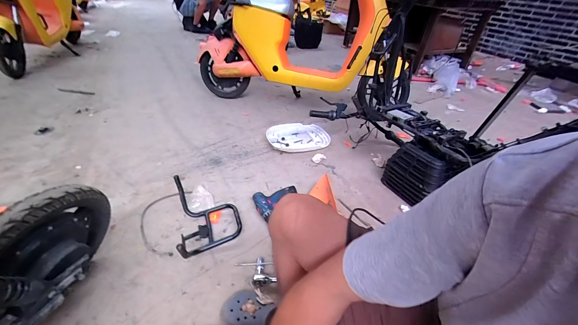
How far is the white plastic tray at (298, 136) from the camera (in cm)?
146.9
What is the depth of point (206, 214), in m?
0.838
